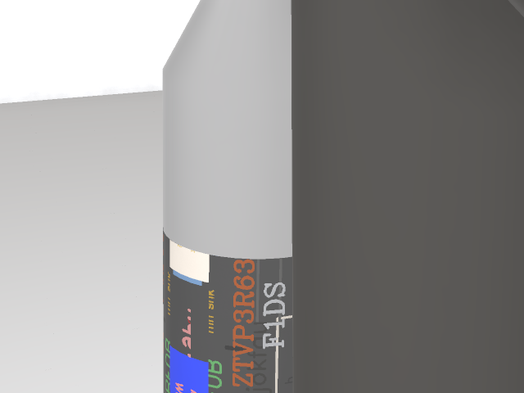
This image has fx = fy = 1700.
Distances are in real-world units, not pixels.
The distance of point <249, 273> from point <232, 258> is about 1.0 centimeters.
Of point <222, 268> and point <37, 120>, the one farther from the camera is point <37, 120>.
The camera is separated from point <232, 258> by 77.8 centimeters.
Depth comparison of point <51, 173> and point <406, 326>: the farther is point <51, 173>.
